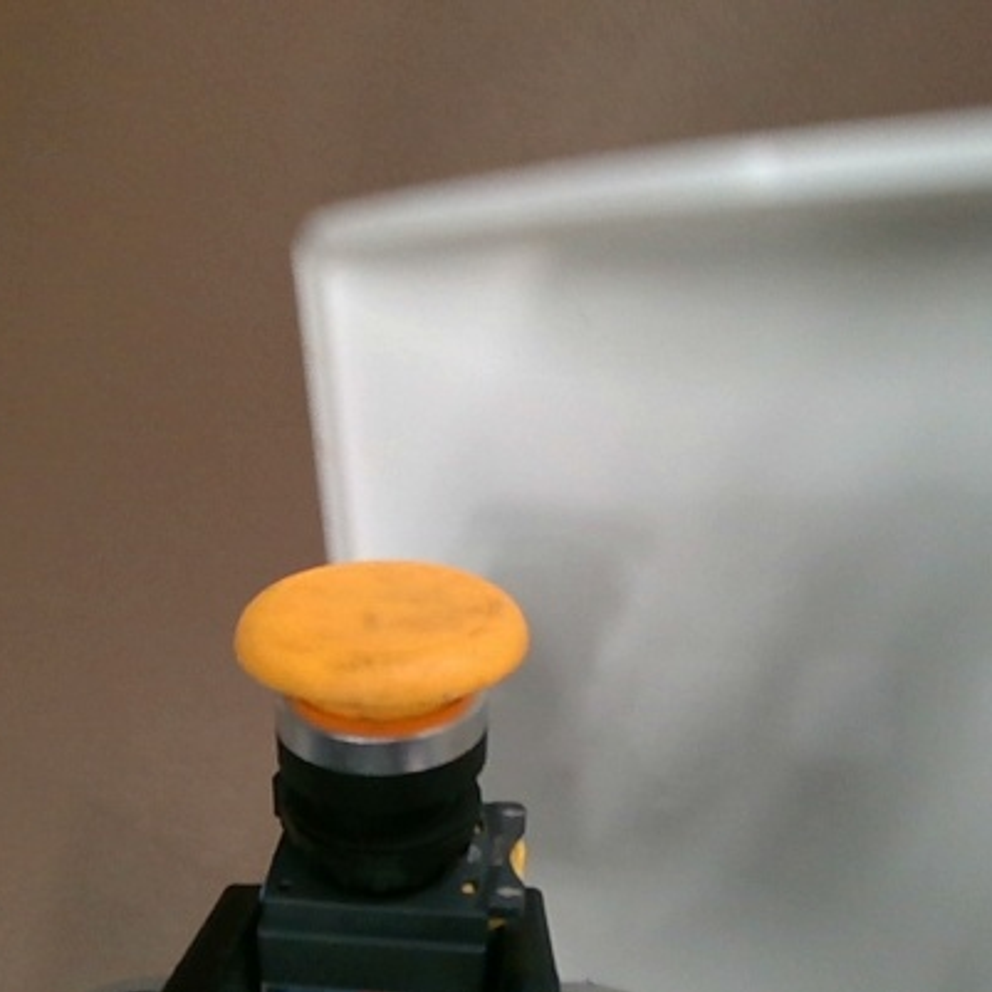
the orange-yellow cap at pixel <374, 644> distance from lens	12.2 cm
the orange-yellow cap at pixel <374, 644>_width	3.8 cm
